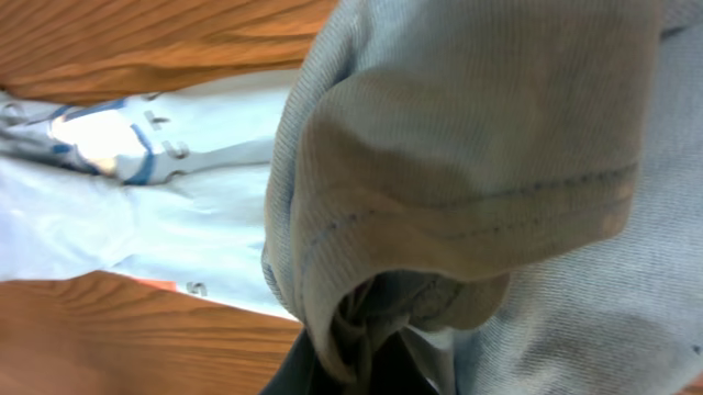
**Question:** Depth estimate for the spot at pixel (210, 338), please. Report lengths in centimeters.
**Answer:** 27.0 centimeters.

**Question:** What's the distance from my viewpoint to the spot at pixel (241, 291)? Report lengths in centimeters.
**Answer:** 21.3 centimeters.

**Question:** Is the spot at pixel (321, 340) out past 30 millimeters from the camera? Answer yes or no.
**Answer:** Yes.

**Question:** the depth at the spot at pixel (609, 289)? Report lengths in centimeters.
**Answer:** 13.3 centimeters.

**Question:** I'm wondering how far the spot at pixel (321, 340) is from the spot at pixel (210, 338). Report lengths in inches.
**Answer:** 9.3 inches.

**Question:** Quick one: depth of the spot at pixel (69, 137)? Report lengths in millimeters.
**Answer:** 211 millimeters.

